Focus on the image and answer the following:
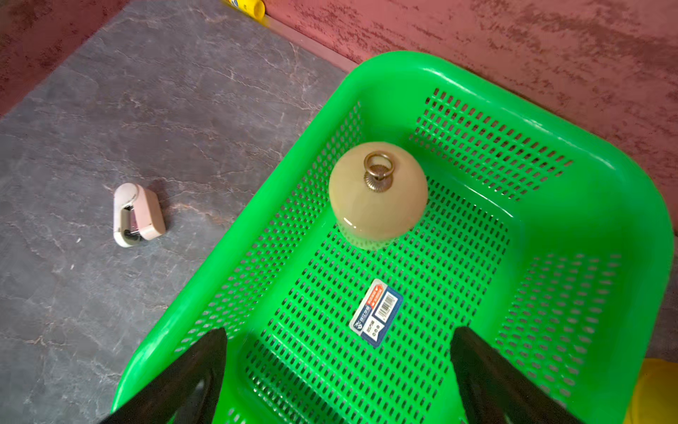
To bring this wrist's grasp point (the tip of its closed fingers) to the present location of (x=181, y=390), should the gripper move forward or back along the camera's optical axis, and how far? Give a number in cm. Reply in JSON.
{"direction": "back", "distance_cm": 2.4}

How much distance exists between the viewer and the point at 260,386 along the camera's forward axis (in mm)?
240

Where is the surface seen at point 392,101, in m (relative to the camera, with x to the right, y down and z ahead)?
(0.060, -0.104, 0.248)

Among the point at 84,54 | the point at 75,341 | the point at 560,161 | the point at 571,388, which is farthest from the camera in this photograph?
the point at 84,54

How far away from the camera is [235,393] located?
0.23m

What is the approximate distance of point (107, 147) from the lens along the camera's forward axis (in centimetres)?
32.5

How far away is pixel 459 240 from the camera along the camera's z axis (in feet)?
0.87

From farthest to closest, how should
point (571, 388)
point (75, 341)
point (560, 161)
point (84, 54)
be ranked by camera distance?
point (84, 54)
point (75, 341)
point (560, 161)
point (571, 388)

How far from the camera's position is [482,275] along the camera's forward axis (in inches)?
10.05

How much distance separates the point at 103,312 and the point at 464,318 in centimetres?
39.7

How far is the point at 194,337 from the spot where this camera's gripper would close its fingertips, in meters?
0.15

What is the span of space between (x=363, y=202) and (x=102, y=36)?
0.51 metres

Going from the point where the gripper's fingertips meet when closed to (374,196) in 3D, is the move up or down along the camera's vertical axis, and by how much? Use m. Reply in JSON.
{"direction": "up", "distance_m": 0.060}

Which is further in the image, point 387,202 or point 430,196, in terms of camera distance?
point 430,196

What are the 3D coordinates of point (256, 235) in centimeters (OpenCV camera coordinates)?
(-6.3, 2.0, 19.1)

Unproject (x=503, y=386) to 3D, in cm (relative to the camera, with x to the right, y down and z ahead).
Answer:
(4.5, 4.4, 6.3)

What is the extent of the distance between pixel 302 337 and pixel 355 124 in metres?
0.21

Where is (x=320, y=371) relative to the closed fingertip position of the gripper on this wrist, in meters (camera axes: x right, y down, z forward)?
(-0.014, 0.102, 0.143)

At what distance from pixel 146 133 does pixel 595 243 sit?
511 mm

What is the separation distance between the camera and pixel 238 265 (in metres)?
0.19

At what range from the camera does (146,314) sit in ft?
0.87

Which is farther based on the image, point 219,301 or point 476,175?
point 476,175

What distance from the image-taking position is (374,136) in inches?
11.06

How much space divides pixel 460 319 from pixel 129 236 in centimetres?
37.5

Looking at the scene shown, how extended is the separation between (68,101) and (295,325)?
451 millimetres

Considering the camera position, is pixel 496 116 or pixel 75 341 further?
pixel 75 341

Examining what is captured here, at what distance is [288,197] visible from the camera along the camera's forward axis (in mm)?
203
